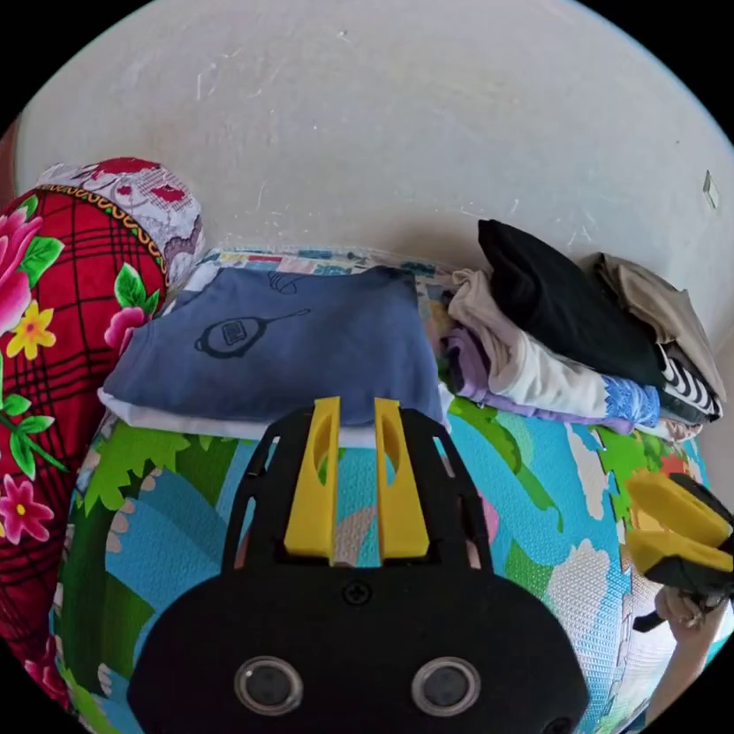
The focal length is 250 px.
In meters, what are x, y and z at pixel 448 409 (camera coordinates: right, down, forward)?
(0.119, 0.060, 0.348)

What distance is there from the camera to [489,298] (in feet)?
1.19

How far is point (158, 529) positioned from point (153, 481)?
0.192ft

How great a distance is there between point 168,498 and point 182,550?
0.06m

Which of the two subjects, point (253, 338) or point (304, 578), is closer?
point (304, 578)

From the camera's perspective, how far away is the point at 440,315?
1.553ft

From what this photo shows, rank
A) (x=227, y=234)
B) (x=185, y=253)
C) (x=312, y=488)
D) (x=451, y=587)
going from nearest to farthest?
(x=451, y=587), (x=312, y=488), (x=185, y=253), (x=227, y=234)

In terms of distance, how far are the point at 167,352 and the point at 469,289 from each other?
502 millimetres

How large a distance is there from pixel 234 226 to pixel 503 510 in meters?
0.80

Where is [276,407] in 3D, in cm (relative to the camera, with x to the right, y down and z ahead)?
(-10.7, 4.6, 27.7)

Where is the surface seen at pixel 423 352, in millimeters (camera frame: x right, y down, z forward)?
(75, -20, 328)

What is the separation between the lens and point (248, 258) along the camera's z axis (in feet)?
1.87

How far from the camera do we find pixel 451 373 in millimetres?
374

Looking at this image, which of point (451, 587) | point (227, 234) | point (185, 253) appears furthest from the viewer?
point (227, 234)

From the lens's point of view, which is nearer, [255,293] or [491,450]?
[491,450]

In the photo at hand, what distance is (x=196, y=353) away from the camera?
0.994ft

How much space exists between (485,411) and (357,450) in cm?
21.1

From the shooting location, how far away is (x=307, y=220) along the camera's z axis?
54.6 centimetres

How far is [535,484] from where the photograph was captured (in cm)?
28.3

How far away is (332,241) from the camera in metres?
0.59

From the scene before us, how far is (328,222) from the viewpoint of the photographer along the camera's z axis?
21.74 inches

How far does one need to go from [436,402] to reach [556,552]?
276mm

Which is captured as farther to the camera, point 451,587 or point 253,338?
point 253,338
